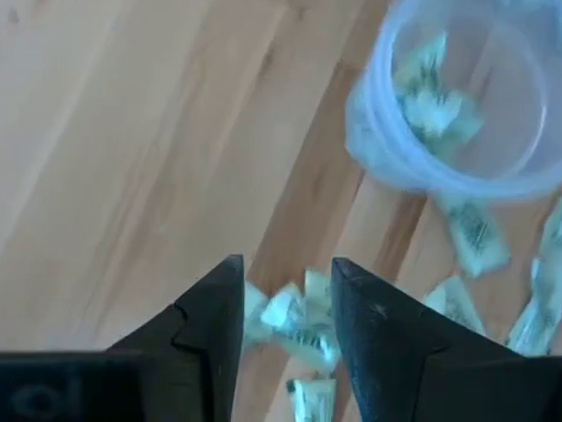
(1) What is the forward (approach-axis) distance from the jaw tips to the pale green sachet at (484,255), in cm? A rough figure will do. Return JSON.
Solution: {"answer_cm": 12}
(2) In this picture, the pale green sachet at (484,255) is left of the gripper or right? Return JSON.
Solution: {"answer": "right"}
